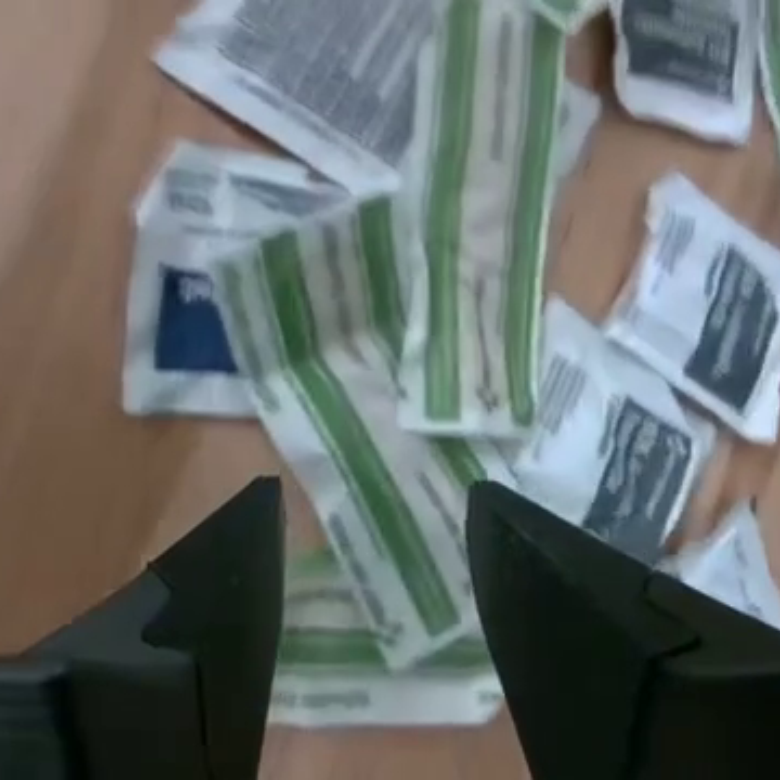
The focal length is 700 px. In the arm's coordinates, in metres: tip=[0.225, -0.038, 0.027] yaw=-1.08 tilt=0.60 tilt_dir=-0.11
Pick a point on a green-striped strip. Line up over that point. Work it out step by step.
Green-striped strip: pixel (358, 469)
Spot straight below the gripper: (333, 514)
Gap right in the picture ≈ 0.004 m
Gap up in the picture ≈ 0.008 m
Picture right, in the arm's axes = (cos(yaw), sin(yaw)) = (cos(-1.08), sin(-1.08)) = (0.471, -0.882)
Picture up, in the arm's axes = (-sin(yaw), cos(yaw)) = (0.882, 0.471)
Move = gap right × picture right + gap up × picture up = 0.004 × (0.471, -0.882) + 0.008 × (0.882, 0.471) = (0.009, 0.000) m
Goal = tip + move = (0.225, -0.038) + (0.009, 0.000) = (0.234, -0.038) m
Length of the move = √(0.009² + 0.000²) = 0.009 m
Lined up to begin with (within 0.02 m)? 0.009 < 0.02, so yes
